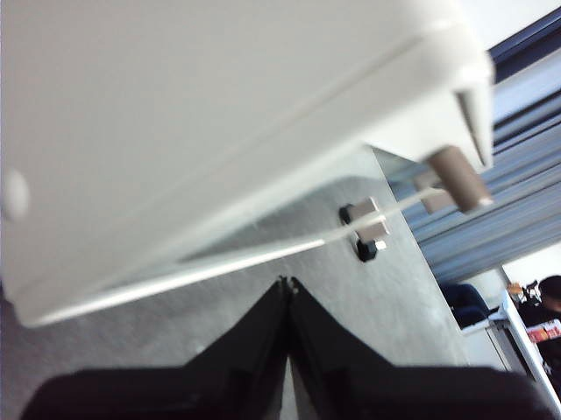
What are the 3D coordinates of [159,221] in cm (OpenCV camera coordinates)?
(-3.8, 0.3, 11.7)

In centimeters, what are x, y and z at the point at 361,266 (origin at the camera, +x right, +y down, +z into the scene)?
(10.9, 8.2, 58.2)

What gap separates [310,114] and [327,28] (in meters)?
0.02

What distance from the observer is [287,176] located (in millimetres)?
99

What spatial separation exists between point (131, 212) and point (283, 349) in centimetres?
6.0

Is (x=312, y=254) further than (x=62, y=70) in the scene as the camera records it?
Yes

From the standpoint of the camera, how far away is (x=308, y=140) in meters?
0.10

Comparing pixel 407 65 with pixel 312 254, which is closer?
pixel 407 65

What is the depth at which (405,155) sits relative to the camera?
0.447ft

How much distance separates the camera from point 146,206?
0.12m

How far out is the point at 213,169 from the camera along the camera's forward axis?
0.353 feet

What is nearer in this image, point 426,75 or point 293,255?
point 426,75

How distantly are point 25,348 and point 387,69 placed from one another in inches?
7.60

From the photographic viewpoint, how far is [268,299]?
0.365 ft

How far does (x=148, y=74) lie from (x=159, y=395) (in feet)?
0.30

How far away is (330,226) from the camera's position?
1.833 feet

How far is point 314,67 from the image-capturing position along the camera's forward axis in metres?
0.09

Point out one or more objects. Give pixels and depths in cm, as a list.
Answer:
- beige handle (461, 175): 16.7 cm
- oven (193, 130): 10.9 cm
